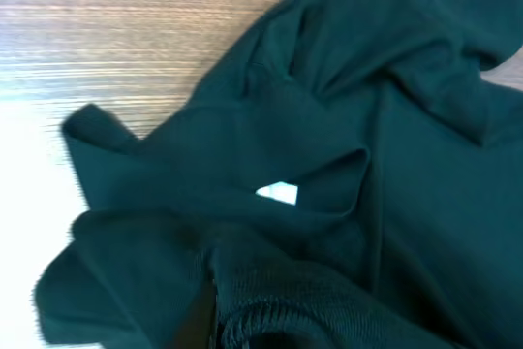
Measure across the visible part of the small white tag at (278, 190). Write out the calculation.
Physical size: about 2.3 cm
Edges: (265, 187), (296, 195)
Size in the image = sqrt((296 - 265)^2 + (195 - 187)^2) = 32 px
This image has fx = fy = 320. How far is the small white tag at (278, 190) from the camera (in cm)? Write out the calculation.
Distance from the camera = focal length * physical size / size in the image = 320 * 2.3 / 32 = 23.0 cm
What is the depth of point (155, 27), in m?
0.22
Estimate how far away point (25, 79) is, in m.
0.21
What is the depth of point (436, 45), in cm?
21.2
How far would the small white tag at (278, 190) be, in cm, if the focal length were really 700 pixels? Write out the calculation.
Distance from the camera = focal length * physical size / size in the image = 700 * 2.3 / 32 = 50.3 cm
